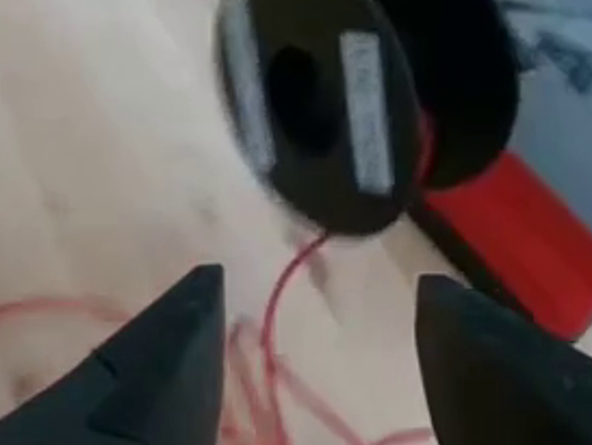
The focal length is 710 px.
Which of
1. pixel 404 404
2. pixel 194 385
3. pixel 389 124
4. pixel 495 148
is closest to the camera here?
pixel 194 385

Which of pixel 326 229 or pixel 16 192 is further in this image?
pixel 16 192

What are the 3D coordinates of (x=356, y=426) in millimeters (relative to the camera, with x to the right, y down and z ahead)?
(19, 66, 234)

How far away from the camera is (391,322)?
0.271m

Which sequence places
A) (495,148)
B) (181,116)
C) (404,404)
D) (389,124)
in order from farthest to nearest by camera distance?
1. (181,116)
2. (404,404)
3. (495,148)
4. (389,124)

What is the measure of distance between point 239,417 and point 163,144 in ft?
0.365

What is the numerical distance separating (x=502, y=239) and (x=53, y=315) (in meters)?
0.180

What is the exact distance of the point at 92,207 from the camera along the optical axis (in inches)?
9.33

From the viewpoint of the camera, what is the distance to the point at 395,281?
287mm

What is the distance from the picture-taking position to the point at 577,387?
0.072 meters

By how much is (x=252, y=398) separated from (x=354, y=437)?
3.7 centimetres

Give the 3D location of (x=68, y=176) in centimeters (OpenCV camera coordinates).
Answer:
(-8.0, -1.6, 24.0)

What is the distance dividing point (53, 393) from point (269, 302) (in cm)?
18.4

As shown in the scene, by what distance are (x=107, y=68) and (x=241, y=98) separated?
0.129 metres

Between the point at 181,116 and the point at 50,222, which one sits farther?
the point at 181,116

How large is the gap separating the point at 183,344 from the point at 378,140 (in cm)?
7.8

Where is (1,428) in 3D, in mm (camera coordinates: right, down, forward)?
(-26, 18, 60)

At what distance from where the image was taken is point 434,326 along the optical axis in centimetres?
9.6

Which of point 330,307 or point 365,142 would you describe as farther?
point 330,307

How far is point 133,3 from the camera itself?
31.8 cm

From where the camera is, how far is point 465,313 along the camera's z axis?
90 millimetres

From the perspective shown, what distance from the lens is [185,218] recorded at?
0.833 feet

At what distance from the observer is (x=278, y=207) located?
28.1cm
